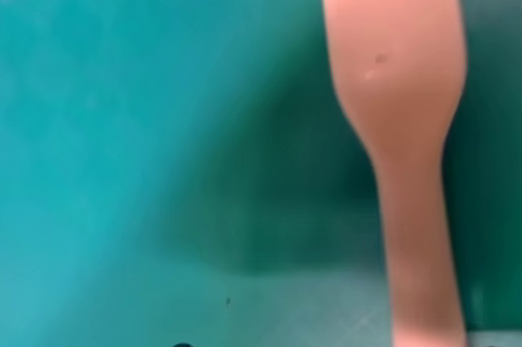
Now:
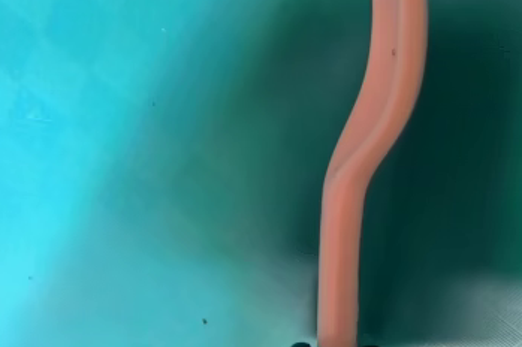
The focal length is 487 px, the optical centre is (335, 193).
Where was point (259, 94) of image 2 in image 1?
[298, 93]
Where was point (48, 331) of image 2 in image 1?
[71, 308]
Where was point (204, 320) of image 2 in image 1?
[226, 301]
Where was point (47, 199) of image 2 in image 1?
[87, 180]
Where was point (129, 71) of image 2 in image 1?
[181, 66]
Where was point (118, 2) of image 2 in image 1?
[178, 5]
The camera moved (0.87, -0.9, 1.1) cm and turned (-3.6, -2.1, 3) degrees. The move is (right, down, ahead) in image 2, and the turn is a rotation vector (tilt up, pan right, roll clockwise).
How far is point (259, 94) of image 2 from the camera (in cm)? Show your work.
In image 1: (298, 93)
Lens distortion: small
Corrected for the turn = (298, 93) rotated by (3.6, 2.1, -3) degrees = (309, 63)
Parallax in x = 309 - 259 = 50 px
Pixels from centre = 309 - 335 = -26 px
Depth = (focal length * move right - pixels from centre * move ahead) / parallax = (487 * 0.87 - (-26) * 1.1) / 50 = (423.69 - (-28.6)) / 50 = 452.29 / 50 = 9.0 cm
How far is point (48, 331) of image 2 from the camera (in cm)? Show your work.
In image 1: (71, 308)
Lens distortion: small
Corrected for the turn = (71, 308) rotated by (3.6, 2.1, -3) degrees = (102, 287)
Parallax in x = 102 - 48 = 54 px
Pixels from centre = 102 - 335 = -233 px
Depth = (focal length * move right - pixels from centre * move ahead) / parallax = (487 * 0.87 - (-233) * 1.1) / 54 = (423.69 - (-256.3)) / 54 = 679.99 / 54 = 12.6 cm
